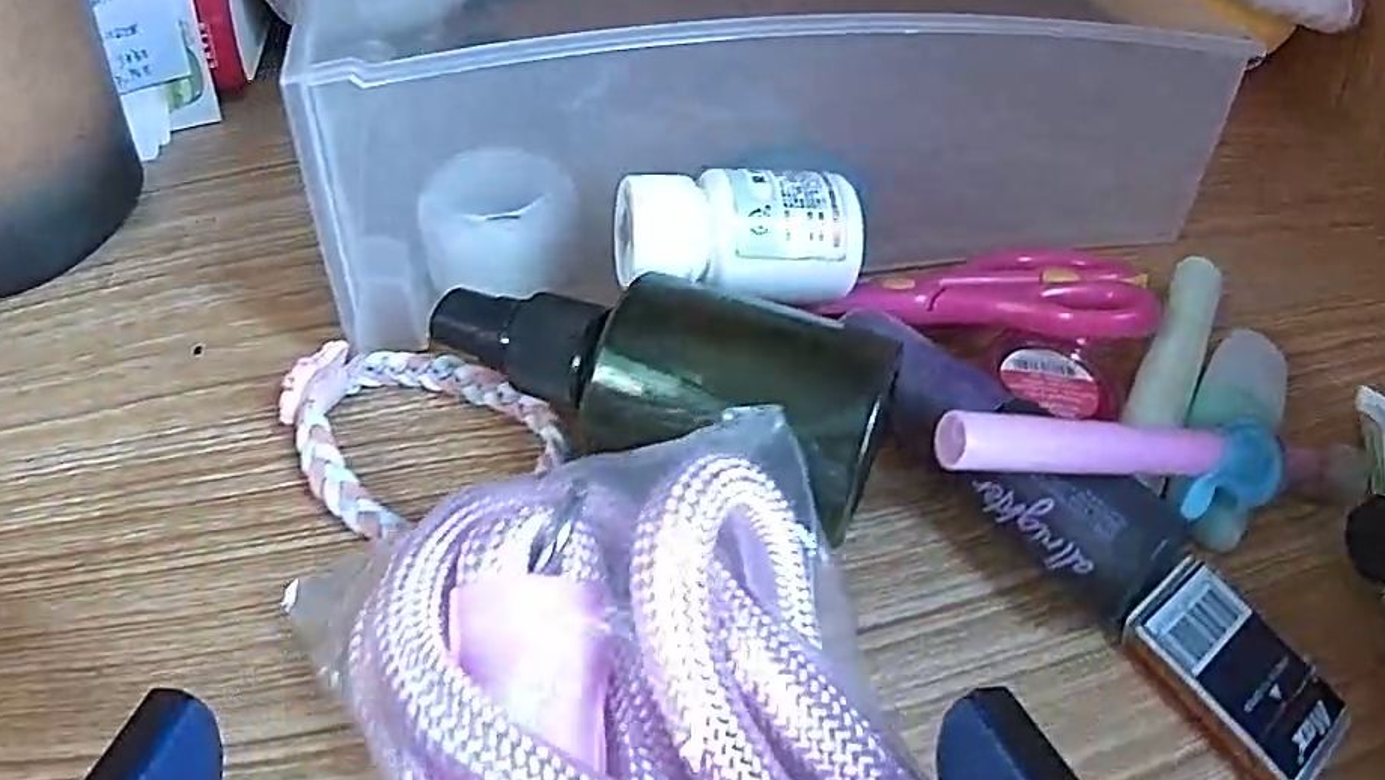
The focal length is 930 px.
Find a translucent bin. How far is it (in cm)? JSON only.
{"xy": [1003, 77], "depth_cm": 19.2}
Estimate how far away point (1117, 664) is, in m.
0.154
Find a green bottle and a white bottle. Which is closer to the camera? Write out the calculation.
Green bottle: pixel (660, 363), depth ~ 16.2 cm
White bottle: pixel (770, 234), depth ~ 18.7 cm
Compare the depths: 16.2 < 18.7
Answer: green bottle
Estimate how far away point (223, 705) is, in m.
0.158
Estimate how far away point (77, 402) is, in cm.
21.7
